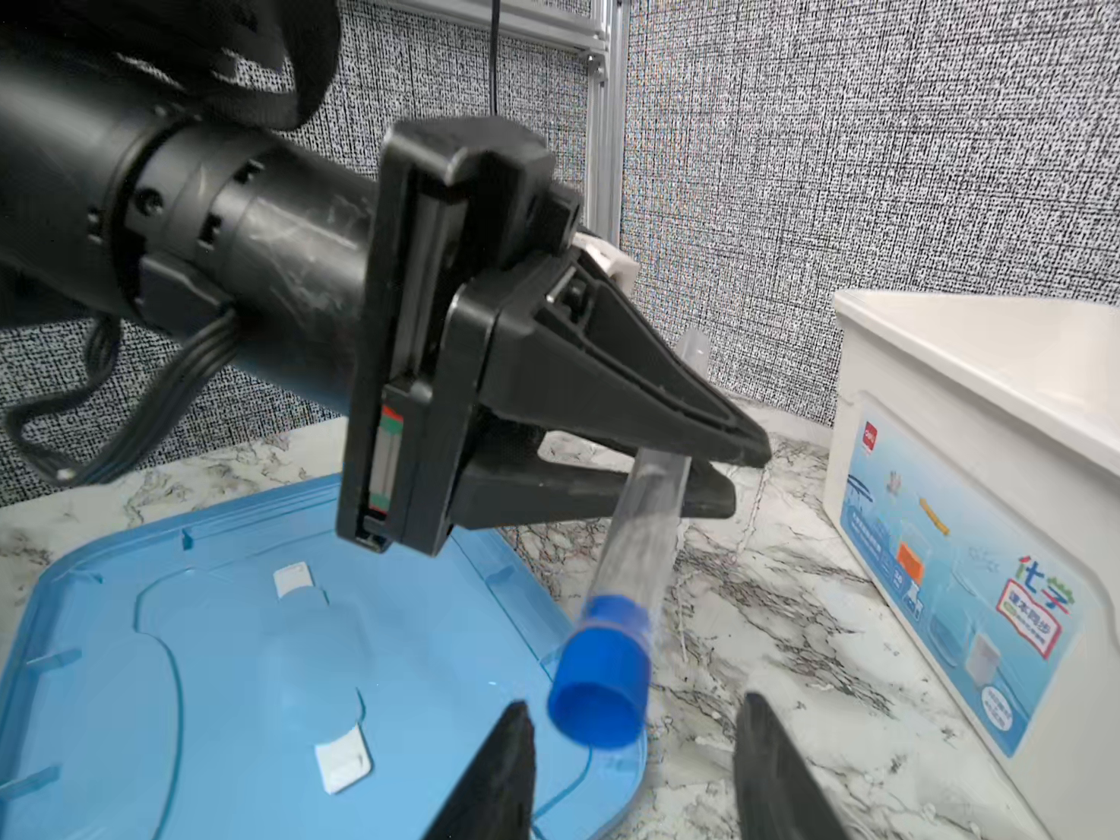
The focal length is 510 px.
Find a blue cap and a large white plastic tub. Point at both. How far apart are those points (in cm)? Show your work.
Blue cap: at (603, 673), depth ≈ 7.8 cm
Large white plastic tub: at (1099, 489), depth ≈ 19.1 cm
Difference across the image ≈ 18.2 cm
Depth difference = 19.1 − 7.8 = 11.3 cm
Total distance = √(difference across the image² + depth difference²) = √(18.2² + 11.3²) = 21.4 cm
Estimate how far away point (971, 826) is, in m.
0.23
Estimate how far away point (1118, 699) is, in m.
0.19
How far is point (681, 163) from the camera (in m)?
0.70
